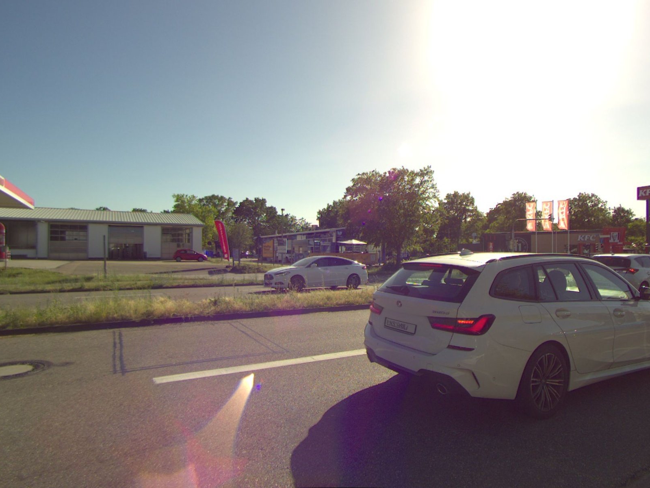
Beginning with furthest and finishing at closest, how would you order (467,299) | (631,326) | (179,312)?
(179,312), (631,326), (467,299)

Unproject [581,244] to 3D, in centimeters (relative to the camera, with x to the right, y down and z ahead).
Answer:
(4705, 0, 7097)

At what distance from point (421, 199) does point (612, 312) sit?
29.9 meters

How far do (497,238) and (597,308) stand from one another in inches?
3075

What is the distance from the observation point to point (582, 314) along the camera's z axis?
3828 mm

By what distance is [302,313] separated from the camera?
8678 mm

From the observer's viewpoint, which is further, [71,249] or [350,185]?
[71,249]

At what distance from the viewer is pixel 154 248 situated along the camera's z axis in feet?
175

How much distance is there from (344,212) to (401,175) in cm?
535

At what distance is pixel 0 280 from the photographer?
66.0ft

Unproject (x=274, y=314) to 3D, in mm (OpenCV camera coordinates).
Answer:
(-1091, 1462, 8759)

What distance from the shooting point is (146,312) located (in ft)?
26.3

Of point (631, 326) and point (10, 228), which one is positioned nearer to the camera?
point (631, 326)

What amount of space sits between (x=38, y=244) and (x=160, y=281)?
37505 millimetres

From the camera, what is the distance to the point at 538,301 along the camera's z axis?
11.9 feet

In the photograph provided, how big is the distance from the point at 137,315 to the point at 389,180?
26528 millimetres

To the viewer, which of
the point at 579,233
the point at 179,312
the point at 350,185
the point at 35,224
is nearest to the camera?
the point at 179,312

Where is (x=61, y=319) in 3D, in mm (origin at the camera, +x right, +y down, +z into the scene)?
(-4689, 1290, 7380)

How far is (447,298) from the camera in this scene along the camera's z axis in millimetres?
3374

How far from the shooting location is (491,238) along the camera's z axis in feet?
250

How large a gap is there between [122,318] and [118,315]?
0.28 m

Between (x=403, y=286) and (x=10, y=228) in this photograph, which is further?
(x=10, y=228)

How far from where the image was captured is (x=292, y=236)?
56696 millimetres
